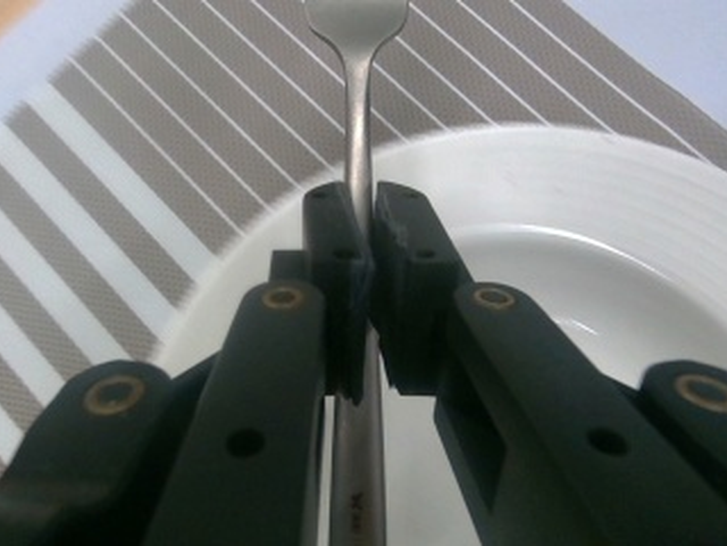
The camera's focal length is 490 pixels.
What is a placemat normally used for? It is normally laid under dishes and cutlery to protect the table and mark a place setting.
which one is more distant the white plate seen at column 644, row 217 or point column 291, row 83 point column 291, row 83
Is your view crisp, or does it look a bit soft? It looks a bit soft and grainy, without much fine detail.
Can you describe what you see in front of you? My dark gripper jaws are closed around the handle of a metal utensil that looks like a fork. Beneath it is a round white dish, resting partly on a grey-brown and white striped mat. A pale surface shows at the upper corners.
